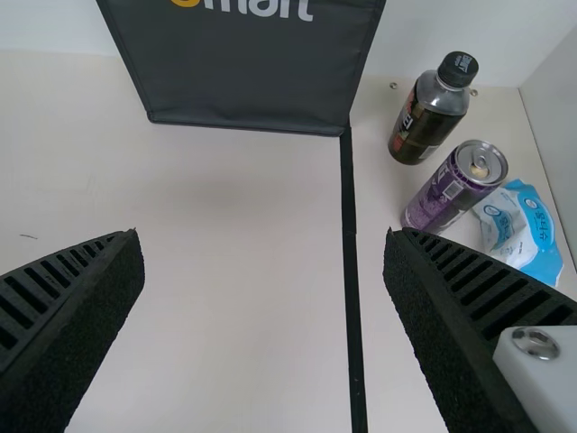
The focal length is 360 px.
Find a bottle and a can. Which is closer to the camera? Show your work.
Bottle: at (437, 101), depth ≈ 42.1 cm
Can: at (475, 167), depth ≈ 35.4 cm
Compare the depths: 35.4 < 42.1
Closer to the camera: can
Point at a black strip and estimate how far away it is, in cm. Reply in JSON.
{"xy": [347, 179], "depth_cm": 51.2}
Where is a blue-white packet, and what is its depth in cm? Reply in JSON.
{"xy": [517, 227], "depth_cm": 42.3}
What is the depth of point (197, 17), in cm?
38.7
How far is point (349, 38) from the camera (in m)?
0.402
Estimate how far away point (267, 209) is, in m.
0.483
